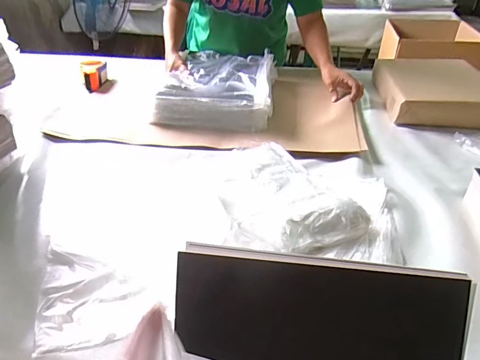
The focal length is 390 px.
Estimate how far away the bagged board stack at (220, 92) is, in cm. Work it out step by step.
Edges: (154, 94), (272, 94)
Actual size: about 31.9 cm
Size in pixels = 272 - 154 = 118 px
Distance from the camera = focal length * actual size / size in pixels = 390 * 31.9 / 118 = 105.4 cm
